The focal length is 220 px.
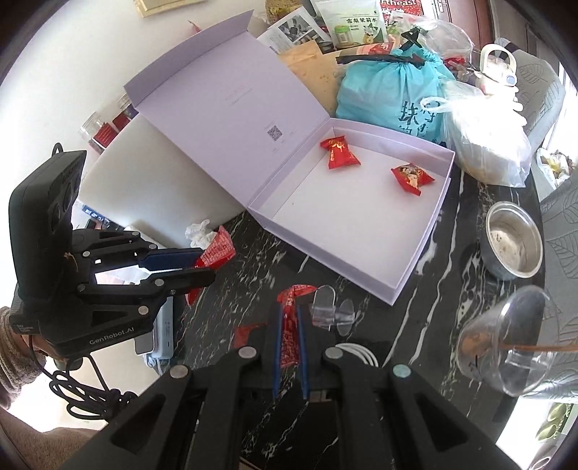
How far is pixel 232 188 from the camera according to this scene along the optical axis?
0.935ft

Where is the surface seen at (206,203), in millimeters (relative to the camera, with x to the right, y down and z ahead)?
(-128, -73, 330)

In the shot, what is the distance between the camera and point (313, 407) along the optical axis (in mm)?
218

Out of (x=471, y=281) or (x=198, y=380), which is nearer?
(x=198, y=380)

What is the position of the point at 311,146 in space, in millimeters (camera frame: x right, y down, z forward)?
(40, -169, 340)

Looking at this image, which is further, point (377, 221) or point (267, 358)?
point (377, 221)

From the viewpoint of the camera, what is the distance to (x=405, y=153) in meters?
0.293

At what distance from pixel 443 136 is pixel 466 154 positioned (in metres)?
0.054

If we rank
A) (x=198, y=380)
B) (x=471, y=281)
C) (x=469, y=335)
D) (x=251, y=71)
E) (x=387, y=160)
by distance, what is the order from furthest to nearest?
(x=387, y=160) → (x=251, y=71) → (x=471, y=281) → (x=469, y=335) → (x=198, y=380)

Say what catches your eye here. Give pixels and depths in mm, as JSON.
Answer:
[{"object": "box", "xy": [361, 223], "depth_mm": 295}]

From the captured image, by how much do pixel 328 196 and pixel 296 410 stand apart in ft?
0.992

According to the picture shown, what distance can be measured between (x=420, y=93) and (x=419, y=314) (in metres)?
0.296

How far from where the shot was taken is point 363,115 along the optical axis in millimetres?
285

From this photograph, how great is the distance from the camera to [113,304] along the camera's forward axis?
11.4cm

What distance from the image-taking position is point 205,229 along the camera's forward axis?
1.169 ft

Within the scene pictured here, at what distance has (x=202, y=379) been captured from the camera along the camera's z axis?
0.066 meters

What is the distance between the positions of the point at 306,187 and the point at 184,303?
0.285 metres

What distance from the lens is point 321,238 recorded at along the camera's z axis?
307 millimetres
